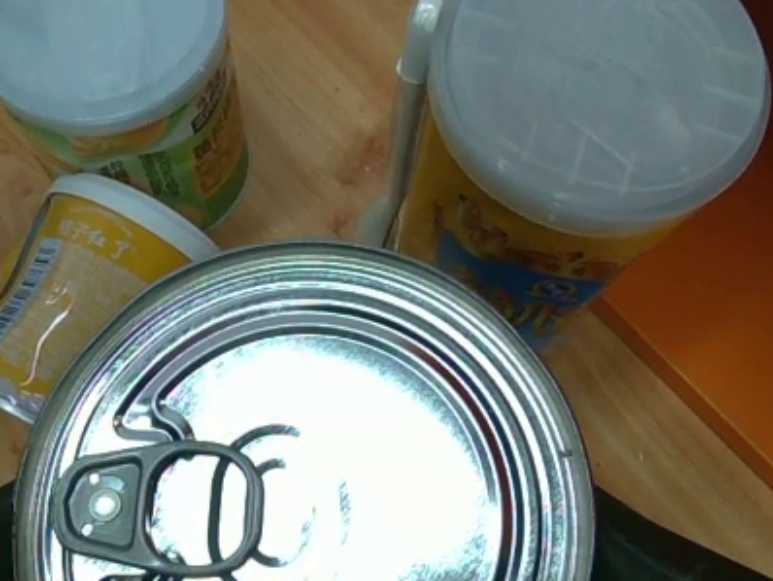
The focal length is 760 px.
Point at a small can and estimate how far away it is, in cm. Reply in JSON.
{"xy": [305, 492], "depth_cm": 11.3}
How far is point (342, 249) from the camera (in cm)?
12.0
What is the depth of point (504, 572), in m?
0.105
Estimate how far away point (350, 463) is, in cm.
11.3
